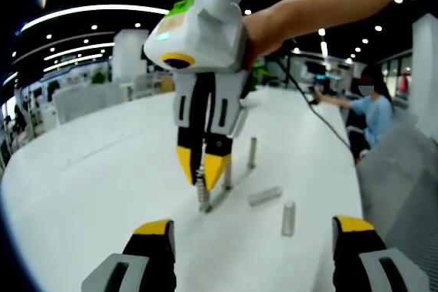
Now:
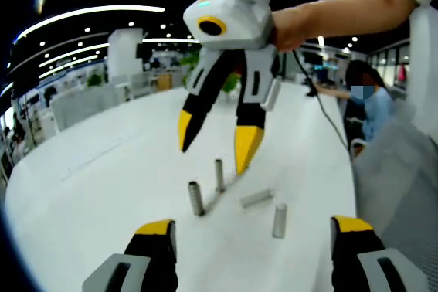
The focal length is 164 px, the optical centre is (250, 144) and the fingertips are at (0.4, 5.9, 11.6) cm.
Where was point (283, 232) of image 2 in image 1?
[292, 230]
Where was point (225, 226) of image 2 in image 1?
[232, 223]
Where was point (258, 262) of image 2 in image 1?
[264, 259]
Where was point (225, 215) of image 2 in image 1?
[232, 213]
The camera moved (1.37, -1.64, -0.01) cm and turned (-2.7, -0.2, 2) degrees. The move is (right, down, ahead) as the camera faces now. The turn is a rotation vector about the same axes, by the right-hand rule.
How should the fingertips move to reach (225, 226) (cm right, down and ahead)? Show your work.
Match in image 1: (232, 223)
Lens distortion: too large to triangulate
Depth by eye ≈ 19.5 cm
Right of the camera ≈ -3.2 cm
Down from the camera ≈ 10.8 cm
From the fingertips = (right, down, depth) - fingertips = (-3.2, 10.8, 19.5) - (0.4, 5.9, 11.6) = (-3.6, 4.9, 7.9) cm
Is that point where the fingertips would close? no
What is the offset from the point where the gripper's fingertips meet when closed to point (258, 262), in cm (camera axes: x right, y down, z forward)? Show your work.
Match in image 1: (264, 259)
Lens distortion: too large to triangulate
Depth by eye ≈ 15.2 cm
Right of the camera ≈ 0.9 cm
Down from the camera ≈ 13.4 cm
From the fingertips = (right, down, depth) - fingertips = (0.9, 13.4, 15.2) - (0.4, 5.9, 11.6) = (0.5, 7.5, 3.6) cm
Is that point where the fingertips would close? no
